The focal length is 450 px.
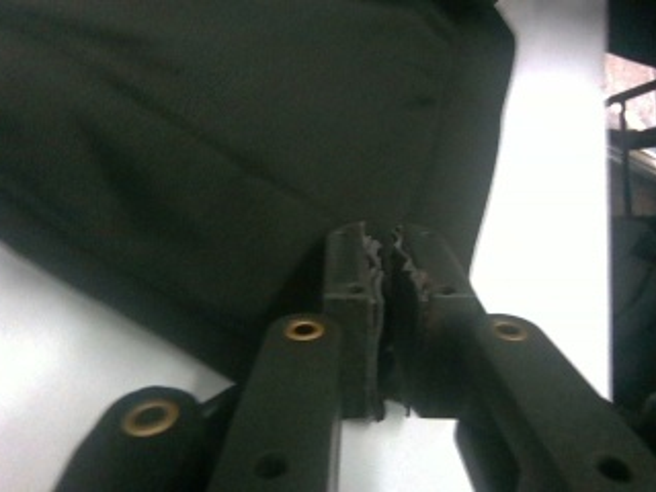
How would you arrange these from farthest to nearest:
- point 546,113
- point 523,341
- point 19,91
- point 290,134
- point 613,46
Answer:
point 613,46, point 546,113, point 290,134, point 19,91, point 523,341

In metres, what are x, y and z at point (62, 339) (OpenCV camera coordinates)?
(-0.066, 0.023, 0.111)

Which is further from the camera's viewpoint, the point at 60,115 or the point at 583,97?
the point at 583,97

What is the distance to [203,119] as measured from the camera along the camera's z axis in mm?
131

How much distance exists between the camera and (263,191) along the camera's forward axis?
0.122m

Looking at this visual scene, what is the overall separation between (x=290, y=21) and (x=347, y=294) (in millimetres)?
141

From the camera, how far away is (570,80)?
0.211 meters

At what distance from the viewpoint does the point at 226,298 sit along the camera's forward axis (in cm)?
10.2

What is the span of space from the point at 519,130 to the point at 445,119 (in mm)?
42

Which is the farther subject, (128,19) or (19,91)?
(128,19)

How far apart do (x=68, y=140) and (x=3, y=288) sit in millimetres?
41

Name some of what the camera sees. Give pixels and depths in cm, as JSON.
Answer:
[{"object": "cloth", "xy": [212, 154], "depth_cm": 12.4}]

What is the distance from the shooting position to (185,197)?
0.369 ft

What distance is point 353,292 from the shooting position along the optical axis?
8.1cm

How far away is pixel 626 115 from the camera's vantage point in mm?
1050

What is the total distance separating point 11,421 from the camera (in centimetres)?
10.1

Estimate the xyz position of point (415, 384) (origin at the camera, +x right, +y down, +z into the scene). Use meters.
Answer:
(0.015, 0.024, 0.078)

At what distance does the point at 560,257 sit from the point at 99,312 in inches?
5.88
